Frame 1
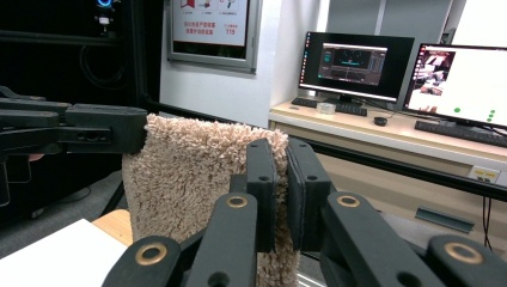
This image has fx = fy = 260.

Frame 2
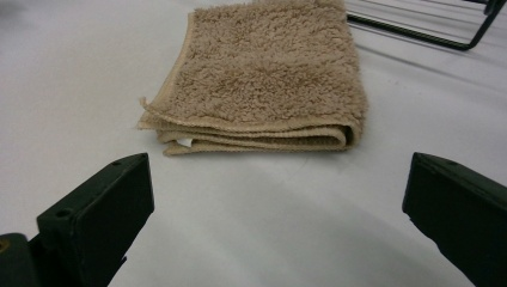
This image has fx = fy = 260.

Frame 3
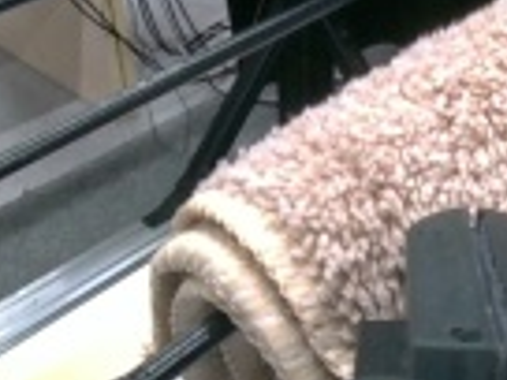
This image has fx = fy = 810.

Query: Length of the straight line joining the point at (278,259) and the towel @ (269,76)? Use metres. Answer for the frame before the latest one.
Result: 0.10 metres
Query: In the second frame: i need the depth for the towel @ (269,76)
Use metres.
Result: 0.16 metres
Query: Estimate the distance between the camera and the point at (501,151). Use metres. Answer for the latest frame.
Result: 0.13 metres
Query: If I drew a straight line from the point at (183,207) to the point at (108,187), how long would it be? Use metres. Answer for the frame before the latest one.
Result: 0.08 metres
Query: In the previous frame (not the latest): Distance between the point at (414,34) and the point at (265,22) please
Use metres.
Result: 0.11 metres
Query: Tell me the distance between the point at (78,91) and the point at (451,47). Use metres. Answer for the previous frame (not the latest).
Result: 0.28 metres
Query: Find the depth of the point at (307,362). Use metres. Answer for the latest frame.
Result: 0.12 metres
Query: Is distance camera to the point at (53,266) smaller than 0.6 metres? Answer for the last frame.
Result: No
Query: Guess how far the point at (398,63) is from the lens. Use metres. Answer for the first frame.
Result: 1.43 metres
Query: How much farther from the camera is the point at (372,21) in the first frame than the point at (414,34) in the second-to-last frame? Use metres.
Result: 1.84 metres
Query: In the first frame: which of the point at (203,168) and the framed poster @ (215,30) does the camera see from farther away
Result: The framed poster @ (215,30)
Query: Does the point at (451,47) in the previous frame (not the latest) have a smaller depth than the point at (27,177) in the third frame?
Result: Yes
